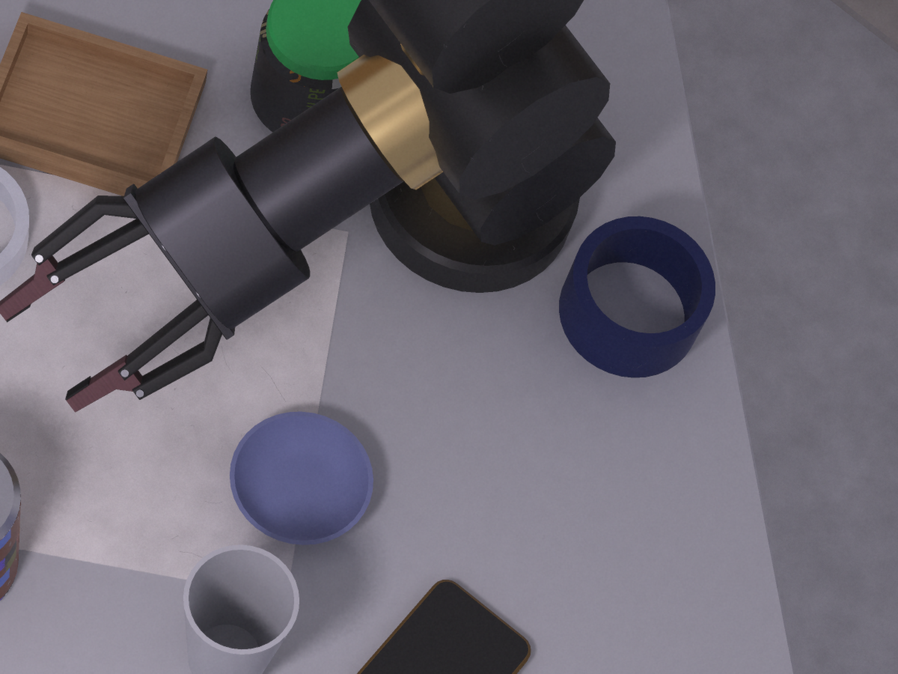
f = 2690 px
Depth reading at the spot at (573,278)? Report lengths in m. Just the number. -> 1.73
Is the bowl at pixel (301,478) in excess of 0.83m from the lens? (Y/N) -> Y
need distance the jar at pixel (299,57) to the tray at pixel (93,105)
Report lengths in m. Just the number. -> 0.16
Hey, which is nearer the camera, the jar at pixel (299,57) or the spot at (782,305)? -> jar at pixel (299,57)
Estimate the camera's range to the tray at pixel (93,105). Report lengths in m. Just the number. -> 1.78
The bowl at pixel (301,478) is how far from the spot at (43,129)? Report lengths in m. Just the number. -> 0.30
